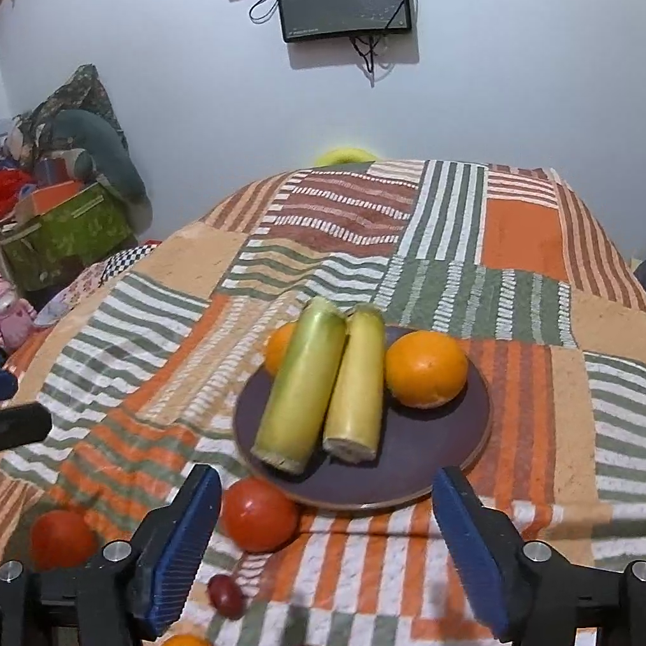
[request] If this photo were printed on thin paper, held up to a light and viewed from the back, on which side would the dark plate near 422,442 be: left or right?
[reply] Left.
[request] Is it false that the dark plate near 422,442 sits right of the photo's centre?
[reply] No.
